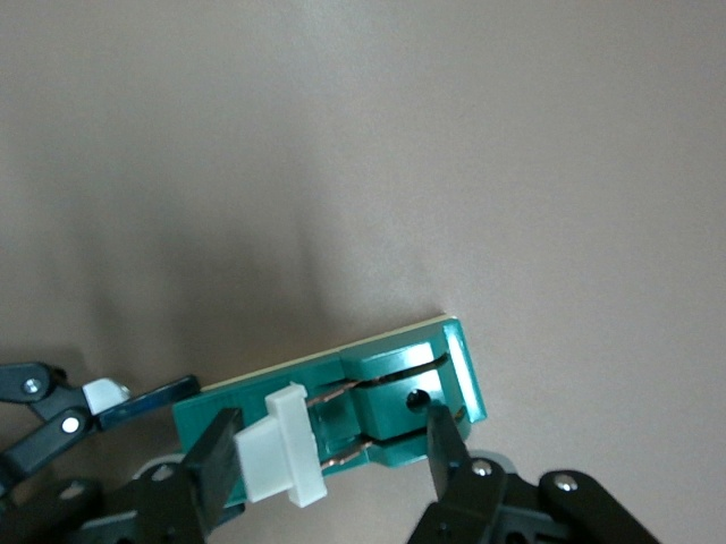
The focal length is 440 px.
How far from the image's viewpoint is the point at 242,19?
0.666 ft

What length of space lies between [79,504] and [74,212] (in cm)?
13.7

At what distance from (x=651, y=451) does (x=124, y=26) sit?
1.050 feet

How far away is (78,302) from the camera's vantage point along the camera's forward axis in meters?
0.192

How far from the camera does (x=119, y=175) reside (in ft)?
0.641

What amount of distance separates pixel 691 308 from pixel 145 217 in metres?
0.265

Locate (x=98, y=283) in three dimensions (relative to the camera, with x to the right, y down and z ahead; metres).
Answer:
(-0.118, 0.005, 0.193)

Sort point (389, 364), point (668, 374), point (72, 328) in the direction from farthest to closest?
1. point (668, 374)
2. point (72, 328)
3. point (389, 364)

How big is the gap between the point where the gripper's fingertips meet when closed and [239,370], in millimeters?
58

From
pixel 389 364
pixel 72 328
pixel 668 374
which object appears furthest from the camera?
pixel 668 374

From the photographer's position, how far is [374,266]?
20.4 centimetres

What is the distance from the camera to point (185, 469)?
11.7cm

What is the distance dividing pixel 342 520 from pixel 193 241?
0.469ft

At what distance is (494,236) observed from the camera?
20.9 centimetres

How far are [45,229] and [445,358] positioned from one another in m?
0.181

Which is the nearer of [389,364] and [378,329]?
[389,364]

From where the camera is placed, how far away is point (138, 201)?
0.196m

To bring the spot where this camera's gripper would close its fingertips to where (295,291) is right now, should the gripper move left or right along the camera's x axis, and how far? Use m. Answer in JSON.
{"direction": "left", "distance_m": 0.021}

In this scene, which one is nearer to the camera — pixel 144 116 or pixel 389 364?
pixel 389 364

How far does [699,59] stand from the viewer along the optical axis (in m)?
0.223

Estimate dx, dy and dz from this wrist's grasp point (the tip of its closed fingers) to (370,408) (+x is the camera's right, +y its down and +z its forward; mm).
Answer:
(12, -11, -7)

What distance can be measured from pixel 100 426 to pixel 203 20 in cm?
18.0

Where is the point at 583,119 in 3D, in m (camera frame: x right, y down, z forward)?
(0.108, -0.076, 0.216)

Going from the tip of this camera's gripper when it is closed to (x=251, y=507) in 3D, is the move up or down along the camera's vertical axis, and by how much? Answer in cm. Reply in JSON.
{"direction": "down", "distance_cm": 4.5}

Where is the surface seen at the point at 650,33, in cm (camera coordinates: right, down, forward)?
(14.5, -12.2, 22.1)

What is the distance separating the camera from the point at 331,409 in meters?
0.168
